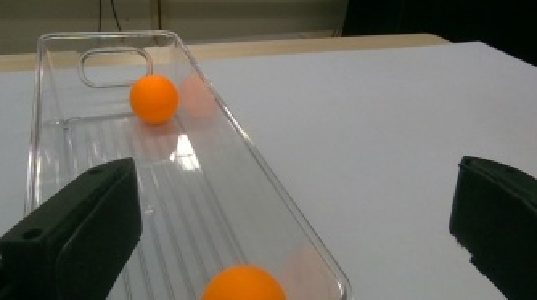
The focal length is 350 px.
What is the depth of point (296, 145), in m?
0.309
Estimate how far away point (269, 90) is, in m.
0.383
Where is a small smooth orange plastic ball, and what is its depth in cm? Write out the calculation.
Location: (155, 98)
Edges: (131, 99), (177, 99)
Span in pixels = 177 - 131 = 46 px
Actual span ≈ 3.6 cm
Distance = focal length × actual span / span in pixels = 350 × 3.6 / 46 = 27.4 cm
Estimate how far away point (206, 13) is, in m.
1.504
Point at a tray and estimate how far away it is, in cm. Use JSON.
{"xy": [224, 218], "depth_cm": 23.3}
